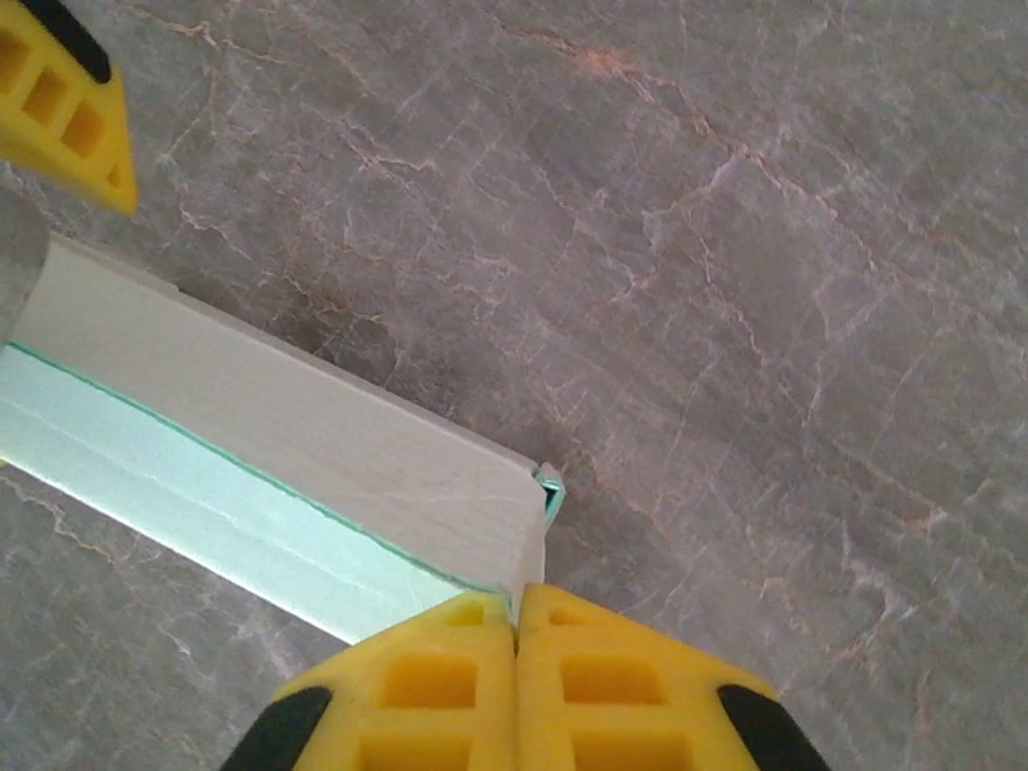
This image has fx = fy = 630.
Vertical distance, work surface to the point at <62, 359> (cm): 10.3
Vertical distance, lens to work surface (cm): 21.5
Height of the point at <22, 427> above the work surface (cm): 10.4
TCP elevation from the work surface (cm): 11.8
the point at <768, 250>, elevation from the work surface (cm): 0.0
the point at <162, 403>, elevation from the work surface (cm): 10.4
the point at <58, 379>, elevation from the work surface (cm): 10.4
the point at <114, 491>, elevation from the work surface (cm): 10.5
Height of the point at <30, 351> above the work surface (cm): 10.4
